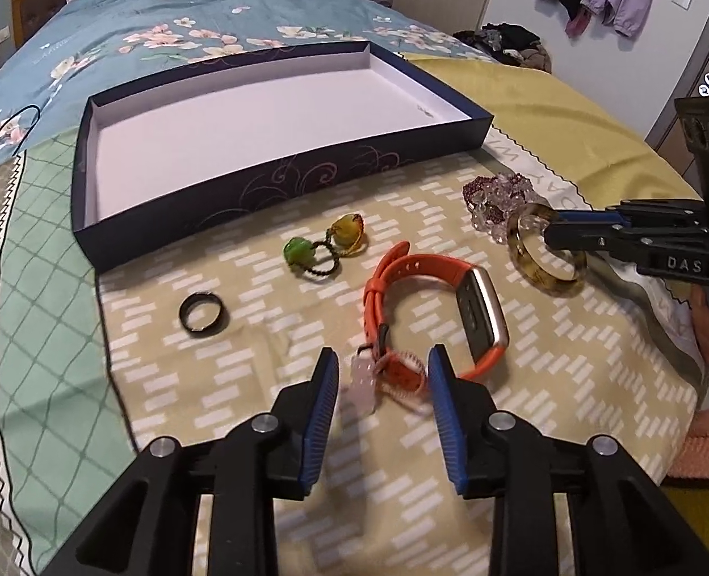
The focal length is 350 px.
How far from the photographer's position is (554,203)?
23.6 centimetres

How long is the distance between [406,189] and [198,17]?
934 mm

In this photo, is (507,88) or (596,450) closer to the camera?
(596,450)

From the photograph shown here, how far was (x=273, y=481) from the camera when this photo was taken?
68 mm

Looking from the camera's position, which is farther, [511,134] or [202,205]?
[511,134]

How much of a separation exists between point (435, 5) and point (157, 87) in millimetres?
2354

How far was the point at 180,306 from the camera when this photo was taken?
14.8 centimetres

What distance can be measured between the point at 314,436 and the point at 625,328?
0.625 ft

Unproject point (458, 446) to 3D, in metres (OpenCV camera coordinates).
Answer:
(0.024, 0.038, 0.075)

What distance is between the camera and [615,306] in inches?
7.21

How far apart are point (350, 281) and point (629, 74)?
1732mm

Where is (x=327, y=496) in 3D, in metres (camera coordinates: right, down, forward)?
(-0.011, 0.078, 0.113)

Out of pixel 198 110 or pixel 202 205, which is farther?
pixel 198 110

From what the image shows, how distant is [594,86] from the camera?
1.16 metres

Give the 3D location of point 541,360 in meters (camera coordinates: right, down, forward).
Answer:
(0.094, 0.038, 0.157)

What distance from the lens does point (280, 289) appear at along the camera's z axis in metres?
0.16

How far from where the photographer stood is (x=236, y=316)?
0.15 m

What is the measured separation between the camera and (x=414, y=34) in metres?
0.77

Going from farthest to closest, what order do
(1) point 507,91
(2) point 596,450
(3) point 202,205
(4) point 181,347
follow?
1. (1) point 507,91
2. (3) point 202,205
3. (4) point 181,347
4. (2) point 596,450

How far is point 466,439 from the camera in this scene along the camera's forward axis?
0.07 m

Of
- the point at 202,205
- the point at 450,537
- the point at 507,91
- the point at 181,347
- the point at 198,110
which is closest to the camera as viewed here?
the point at 450,537

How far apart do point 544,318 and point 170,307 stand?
19.3cm

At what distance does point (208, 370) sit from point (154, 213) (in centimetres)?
7.9
